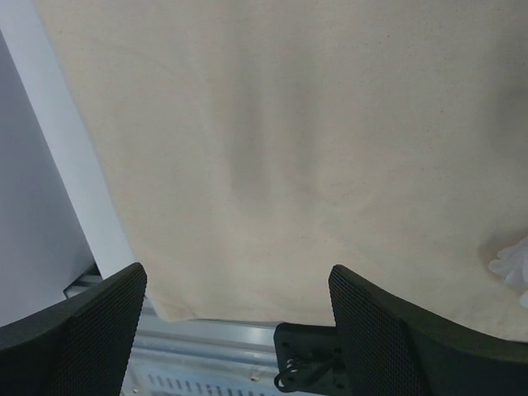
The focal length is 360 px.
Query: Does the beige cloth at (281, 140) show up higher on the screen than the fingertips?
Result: Yes.
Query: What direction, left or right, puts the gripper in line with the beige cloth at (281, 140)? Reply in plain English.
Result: The lateral correction needed for the beige cloth is to the right.
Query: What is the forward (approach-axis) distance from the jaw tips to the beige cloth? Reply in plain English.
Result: Measured along the approach axis, the fingertips are short of the beige cloth by 9.2 cm.
